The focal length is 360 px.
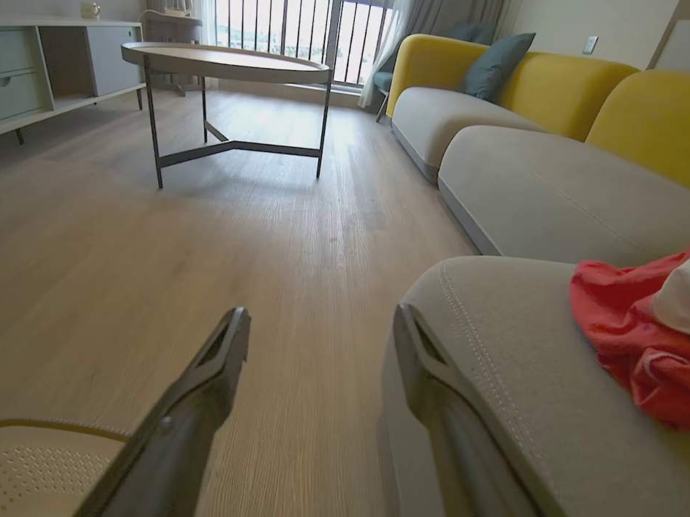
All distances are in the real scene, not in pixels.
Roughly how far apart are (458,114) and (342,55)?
2.248 meters

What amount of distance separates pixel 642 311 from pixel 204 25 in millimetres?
3650

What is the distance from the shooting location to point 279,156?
184.2 cm

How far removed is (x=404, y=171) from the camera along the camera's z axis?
1.937 metres

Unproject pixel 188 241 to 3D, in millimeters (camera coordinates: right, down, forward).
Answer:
(-469, -50, 1057)

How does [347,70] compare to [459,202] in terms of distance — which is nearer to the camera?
[459,202]

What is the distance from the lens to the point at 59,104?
1.513m

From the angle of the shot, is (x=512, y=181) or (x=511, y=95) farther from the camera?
(x=511, y=95)

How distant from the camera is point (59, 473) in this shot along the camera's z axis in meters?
0.385

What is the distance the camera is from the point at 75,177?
1.310 metres

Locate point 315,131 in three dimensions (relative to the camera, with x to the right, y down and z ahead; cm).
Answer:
(-19.8, -84.6, 240.7)

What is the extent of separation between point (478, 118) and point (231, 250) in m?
1.221

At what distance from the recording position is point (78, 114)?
6.632 ft

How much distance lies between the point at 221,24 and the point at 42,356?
3.461 m

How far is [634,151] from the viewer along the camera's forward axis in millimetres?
1302

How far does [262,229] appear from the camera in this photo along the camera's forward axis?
118.6 cm

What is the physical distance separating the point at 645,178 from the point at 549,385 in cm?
98.9

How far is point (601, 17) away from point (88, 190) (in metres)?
2.582

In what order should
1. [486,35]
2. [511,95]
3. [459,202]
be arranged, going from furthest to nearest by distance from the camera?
1. [486,35]
2. [511,95]
3. [459,202]

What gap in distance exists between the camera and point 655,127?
123.9 cm

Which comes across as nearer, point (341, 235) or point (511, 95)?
point (341, 235)

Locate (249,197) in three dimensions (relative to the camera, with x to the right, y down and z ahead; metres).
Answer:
(-0.372, -0.235, 1.385)

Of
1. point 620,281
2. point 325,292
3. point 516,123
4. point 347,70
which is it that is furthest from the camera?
point 347,70
